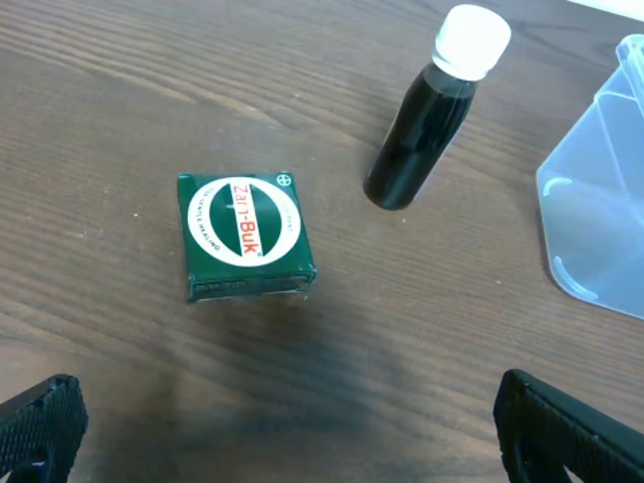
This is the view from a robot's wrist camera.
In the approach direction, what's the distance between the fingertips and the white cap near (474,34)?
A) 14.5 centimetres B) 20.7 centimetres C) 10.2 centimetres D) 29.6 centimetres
A
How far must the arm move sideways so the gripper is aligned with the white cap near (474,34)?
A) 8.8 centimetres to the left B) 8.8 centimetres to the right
B
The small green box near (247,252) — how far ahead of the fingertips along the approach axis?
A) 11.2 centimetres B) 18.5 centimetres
A
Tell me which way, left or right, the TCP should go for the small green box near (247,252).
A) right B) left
B
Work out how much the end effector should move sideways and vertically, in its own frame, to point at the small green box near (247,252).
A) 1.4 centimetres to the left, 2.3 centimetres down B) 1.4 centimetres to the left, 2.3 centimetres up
A
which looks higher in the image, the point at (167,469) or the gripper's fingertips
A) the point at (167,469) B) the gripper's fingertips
B
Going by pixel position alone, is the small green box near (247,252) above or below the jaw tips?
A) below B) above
B
